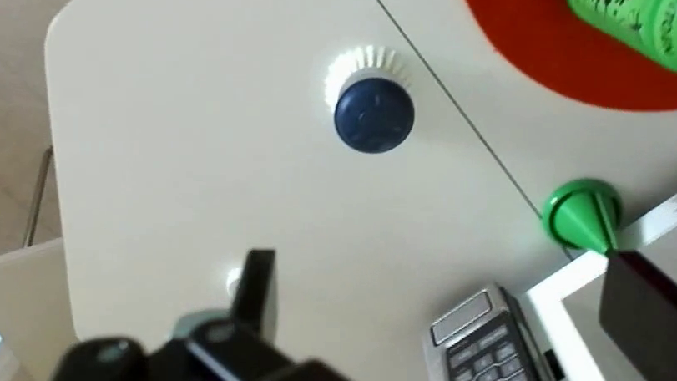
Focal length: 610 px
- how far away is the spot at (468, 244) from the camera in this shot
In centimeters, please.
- 57.9 cm.
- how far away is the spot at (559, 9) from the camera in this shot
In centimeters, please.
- 48.0 cm.
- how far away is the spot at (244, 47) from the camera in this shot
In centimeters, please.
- 49.2 cm.
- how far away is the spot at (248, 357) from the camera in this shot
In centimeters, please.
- 10.7 cm.
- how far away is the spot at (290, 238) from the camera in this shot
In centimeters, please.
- 57.4 cm.
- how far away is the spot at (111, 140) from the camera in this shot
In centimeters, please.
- 52.5 cm.
